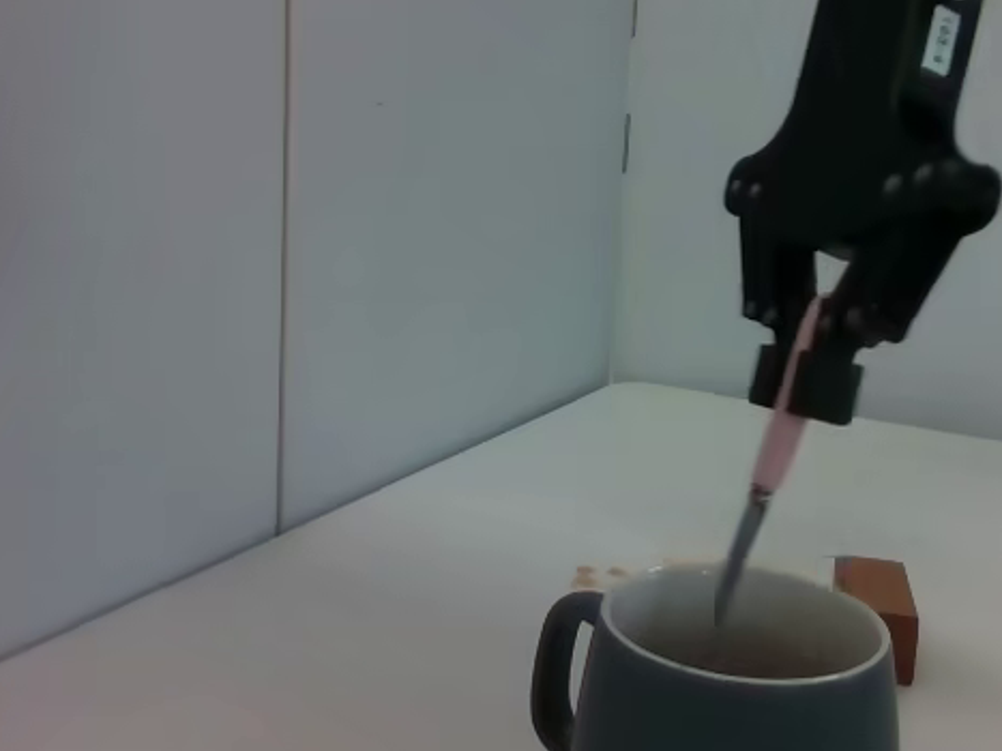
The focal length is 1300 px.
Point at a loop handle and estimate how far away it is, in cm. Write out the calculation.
Pixel: (558, 670)
Edges: (544, 745), (576, 590)
Apparent size = √((576 - 544)² + (745 - 590)²) = 158 px
True size ≈ 5.2 cm
Distance from the camera = focal length · true size / apparent size = 1300 · 5.2 / 158 = 42.8 cm
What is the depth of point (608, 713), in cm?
34.2
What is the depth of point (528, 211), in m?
0.835
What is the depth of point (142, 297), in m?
0.547
